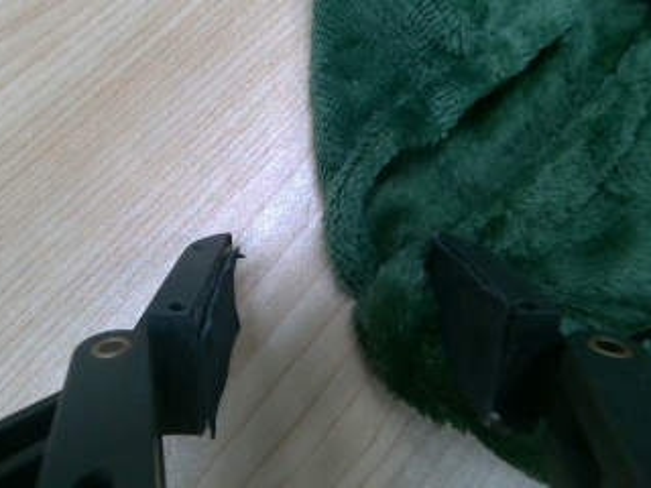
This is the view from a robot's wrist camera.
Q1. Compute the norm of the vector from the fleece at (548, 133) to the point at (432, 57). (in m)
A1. 0.031m

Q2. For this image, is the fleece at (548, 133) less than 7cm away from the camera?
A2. no

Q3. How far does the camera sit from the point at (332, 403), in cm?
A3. 10.7cm

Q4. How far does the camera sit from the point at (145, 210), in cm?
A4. 10.9cm

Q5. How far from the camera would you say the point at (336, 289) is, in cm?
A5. 11.2cm

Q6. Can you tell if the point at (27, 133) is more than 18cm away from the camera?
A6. no

